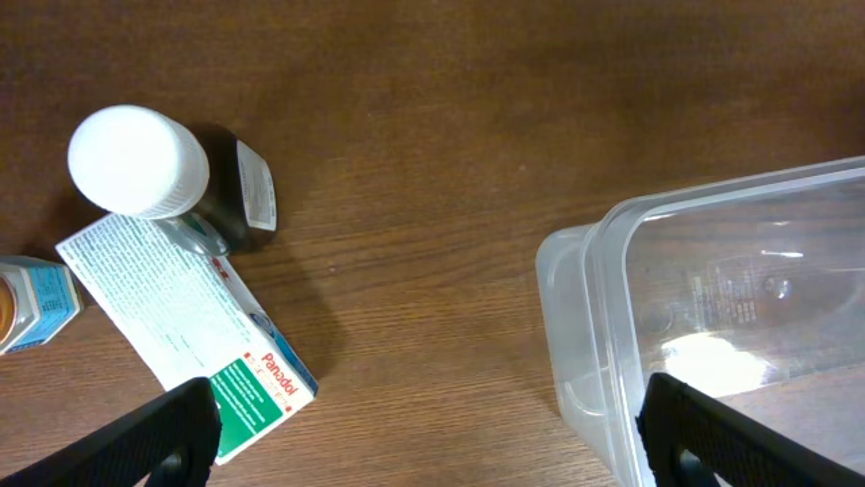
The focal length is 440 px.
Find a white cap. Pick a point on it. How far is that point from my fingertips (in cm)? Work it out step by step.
Where the fingertips would meet: pixel (429, 400), depth ≈ 9.5 cm
White cap: pixel (139, 169), depth ≈ 11.8 cm
Forward = object depth - fingertip depth = 11.8 - 9.5 = 2.3 cm
Right of the fingertips ≈ -7.9 cm
Down from the fingertips ≈ -5.4 cm
Distance = √(forward² + right² + down²) = √(2.3² + (-7.9)² + (-5.4)²) = 9.8 cm
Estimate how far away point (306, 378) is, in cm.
21.4
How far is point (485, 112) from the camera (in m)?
0.24
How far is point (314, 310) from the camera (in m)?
0.23
